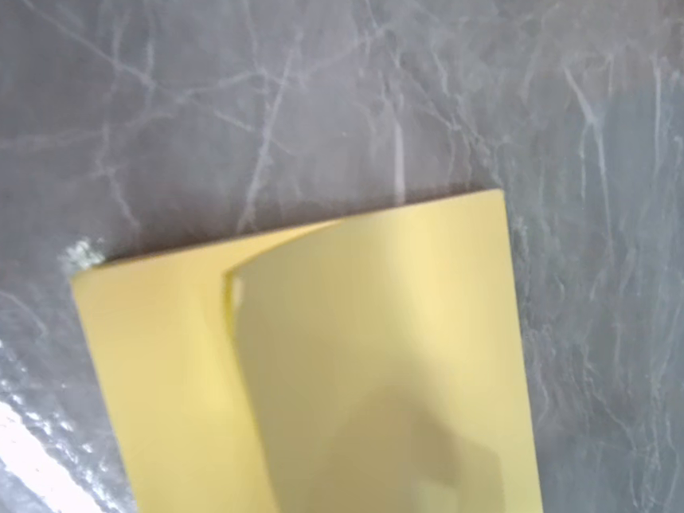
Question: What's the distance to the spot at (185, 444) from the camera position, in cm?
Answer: around 11.0 cm

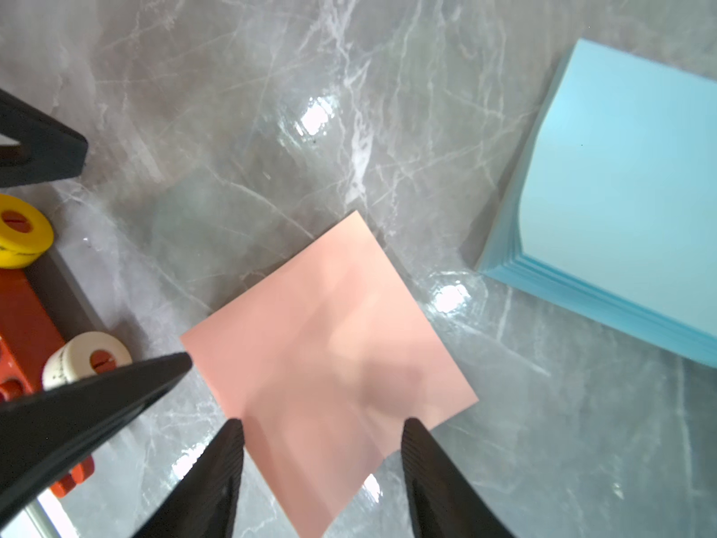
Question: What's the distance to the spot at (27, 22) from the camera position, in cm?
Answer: around 11.3 cm

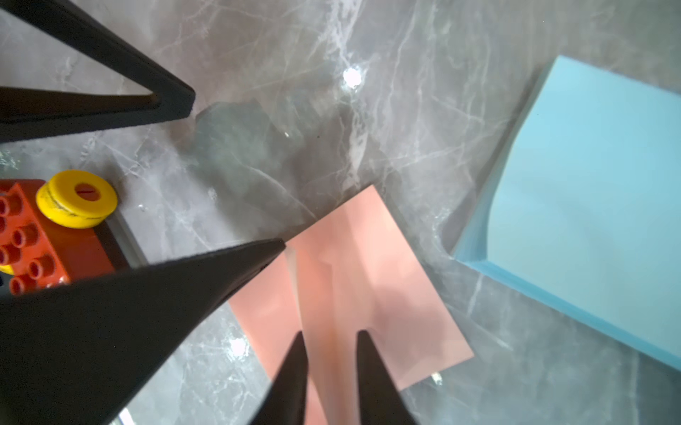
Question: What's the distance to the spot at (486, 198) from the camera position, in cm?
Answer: around 9.2 cm

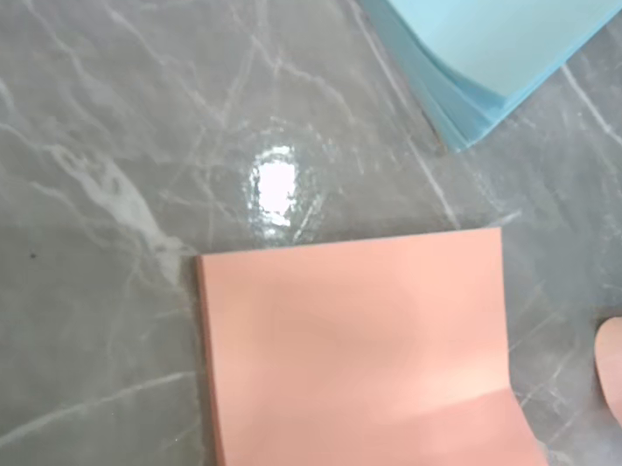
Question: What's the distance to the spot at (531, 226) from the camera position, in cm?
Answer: around 16.2 cm

